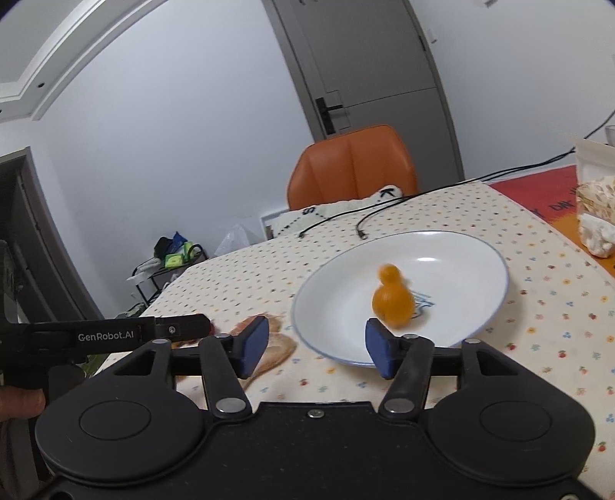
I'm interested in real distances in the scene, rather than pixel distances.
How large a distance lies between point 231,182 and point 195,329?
177.6 cm

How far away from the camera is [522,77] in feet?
2.293

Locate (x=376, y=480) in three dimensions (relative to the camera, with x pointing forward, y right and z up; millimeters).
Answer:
(36, 10, -38)

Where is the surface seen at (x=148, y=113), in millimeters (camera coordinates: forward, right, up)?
(1625, -1210, 1017)

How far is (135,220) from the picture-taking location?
196.8cm

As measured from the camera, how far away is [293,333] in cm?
30.4

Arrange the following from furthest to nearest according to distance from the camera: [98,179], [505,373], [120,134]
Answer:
[98,179], [120,134], [505,373]

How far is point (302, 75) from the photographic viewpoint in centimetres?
150.4

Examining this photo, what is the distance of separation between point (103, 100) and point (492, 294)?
2602mm

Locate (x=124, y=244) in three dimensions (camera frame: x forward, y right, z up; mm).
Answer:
(2063, -1639, 87)

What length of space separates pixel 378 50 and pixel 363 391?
6.048 feet

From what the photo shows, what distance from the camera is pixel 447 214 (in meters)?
0.448

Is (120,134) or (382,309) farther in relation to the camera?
(120,134)

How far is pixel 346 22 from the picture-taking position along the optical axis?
133.3 cm

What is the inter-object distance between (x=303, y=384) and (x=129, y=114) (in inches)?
89.80

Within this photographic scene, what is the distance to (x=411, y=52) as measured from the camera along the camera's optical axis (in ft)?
4.550

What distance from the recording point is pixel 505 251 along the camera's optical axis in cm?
29.5

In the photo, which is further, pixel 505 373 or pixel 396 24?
pixel 396 24

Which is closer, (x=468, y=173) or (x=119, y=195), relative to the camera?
(x=468, y=173)

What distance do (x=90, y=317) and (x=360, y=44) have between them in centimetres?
322.5

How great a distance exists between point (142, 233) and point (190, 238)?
1.496 feet

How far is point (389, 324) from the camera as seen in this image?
0.818 ft

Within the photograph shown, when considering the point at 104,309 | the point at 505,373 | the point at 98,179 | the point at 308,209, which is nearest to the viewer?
the point at 505,373
